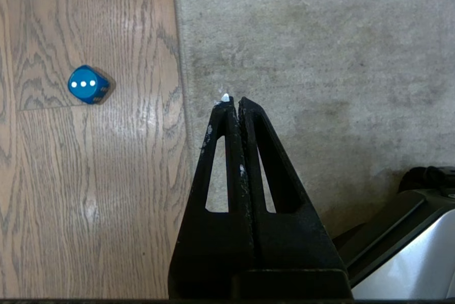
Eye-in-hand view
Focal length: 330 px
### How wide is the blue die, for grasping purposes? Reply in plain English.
Edge to edge, the blue die spans 6 cm.

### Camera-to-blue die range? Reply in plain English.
The blue die is at a depth of 52 cm.

